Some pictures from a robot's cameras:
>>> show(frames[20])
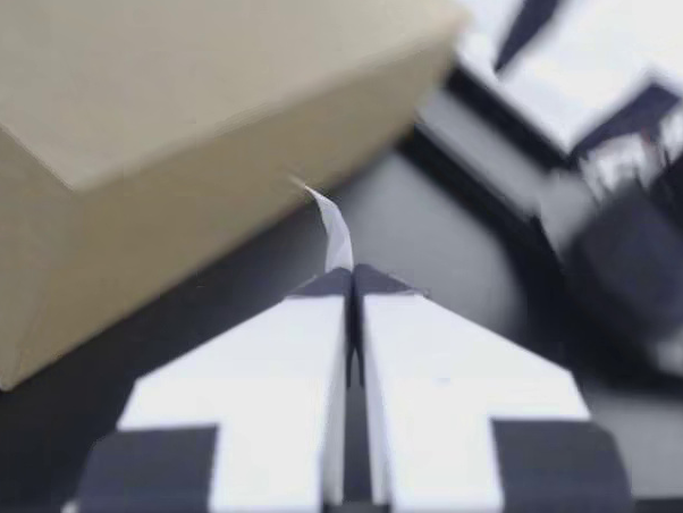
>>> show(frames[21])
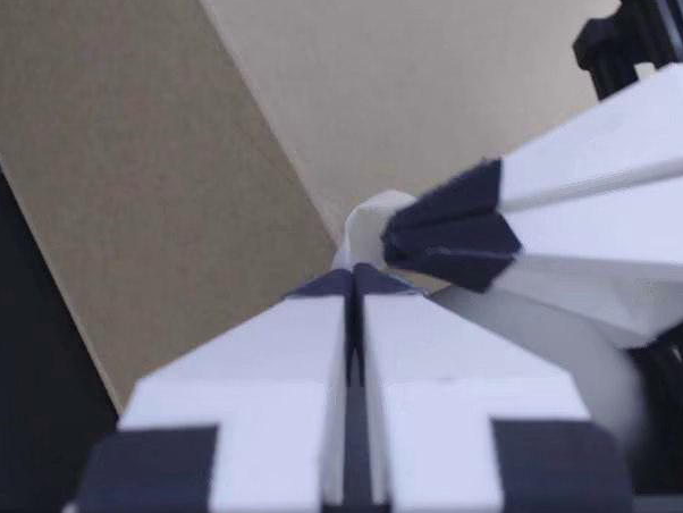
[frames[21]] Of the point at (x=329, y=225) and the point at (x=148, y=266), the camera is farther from the point at (x=148, y=266).
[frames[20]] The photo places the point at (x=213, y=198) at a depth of 35 cm.
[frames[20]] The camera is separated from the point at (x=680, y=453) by 51 cm.
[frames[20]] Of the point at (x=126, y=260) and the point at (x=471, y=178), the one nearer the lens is the point at (x=126, y=260).
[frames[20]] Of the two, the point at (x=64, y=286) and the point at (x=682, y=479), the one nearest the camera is the point at (x=64, y=286).
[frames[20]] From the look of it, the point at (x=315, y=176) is 49 cm from the camera.
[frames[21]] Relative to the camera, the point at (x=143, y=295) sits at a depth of 22 cm.
